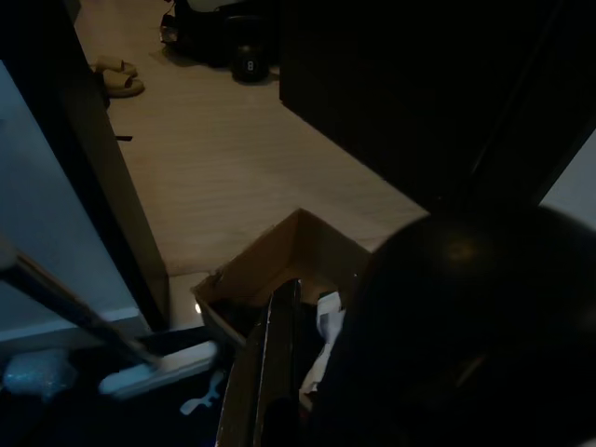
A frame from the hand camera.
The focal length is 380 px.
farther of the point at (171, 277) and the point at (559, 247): the point at (171, 277)
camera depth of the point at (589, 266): 2.9 inches
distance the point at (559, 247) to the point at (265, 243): 24.9 inches
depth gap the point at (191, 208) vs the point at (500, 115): 7.8 inches
